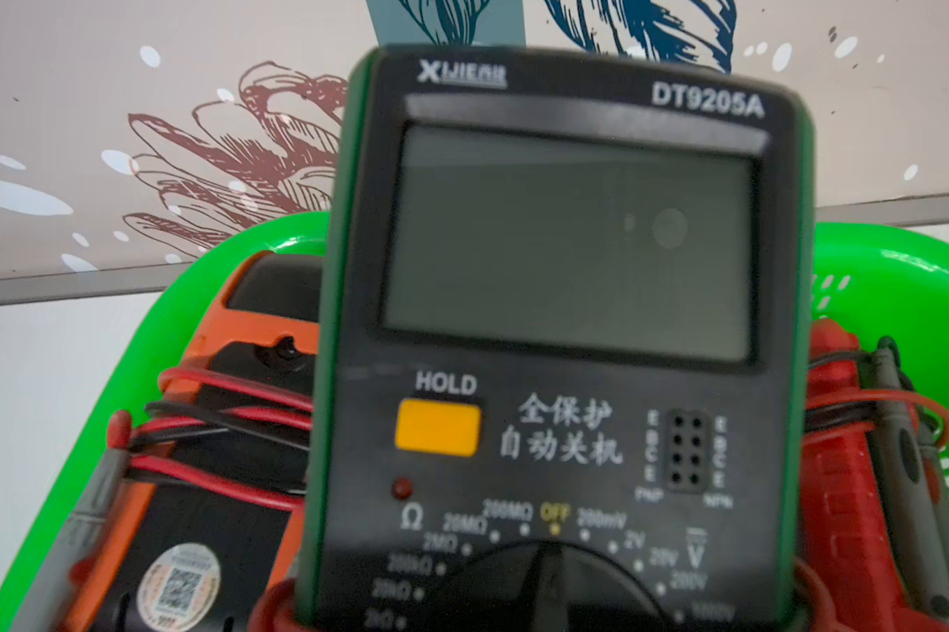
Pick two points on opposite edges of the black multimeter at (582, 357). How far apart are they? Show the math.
Physical size ≈ 8.0 cm
Opposite edges: (323, 335), (804, 377)
Apparent size = √((804 - 323)² + (377 - 335)²) = 483 px
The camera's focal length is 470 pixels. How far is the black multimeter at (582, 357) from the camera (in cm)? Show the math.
Depth = focal length · physical size / apparent size = 470 · 8.0 / 483 = 7.8 cm
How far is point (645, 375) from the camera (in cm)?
7.8
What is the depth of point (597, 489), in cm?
7.5
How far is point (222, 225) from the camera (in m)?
0.357
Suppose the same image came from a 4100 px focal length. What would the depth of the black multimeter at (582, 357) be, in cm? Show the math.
Depth = focal length · physical size / apparent size = 4100 · 8.0 / 483 = 67.9 cm
